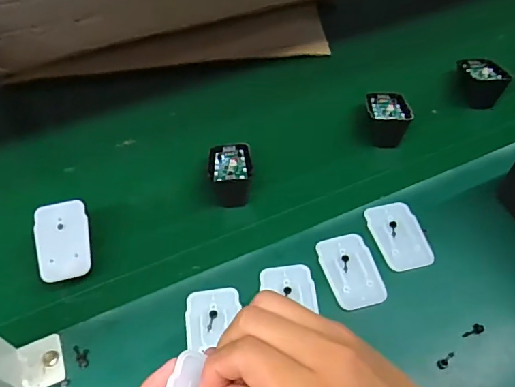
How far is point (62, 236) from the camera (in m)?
0.394
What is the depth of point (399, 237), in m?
0.411
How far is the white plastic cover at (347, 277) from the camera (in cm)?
39.3
